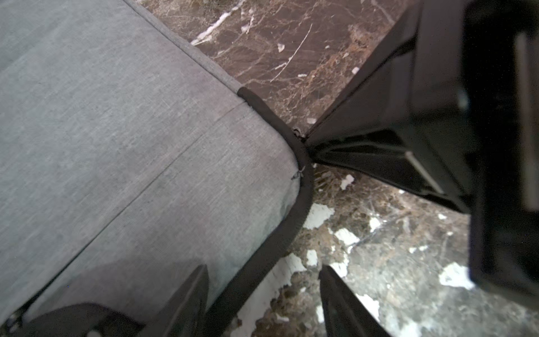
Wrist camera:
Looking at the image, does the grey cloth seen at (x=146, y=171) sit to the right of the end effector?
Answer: nope
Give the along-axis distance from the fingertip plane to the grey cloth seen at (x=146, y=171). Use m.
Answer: 0.032 meters
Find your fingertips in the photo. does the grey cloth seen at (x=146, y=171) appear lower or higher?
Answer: higher
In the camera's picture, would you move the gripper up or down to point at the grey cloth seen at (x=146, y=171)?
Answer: up
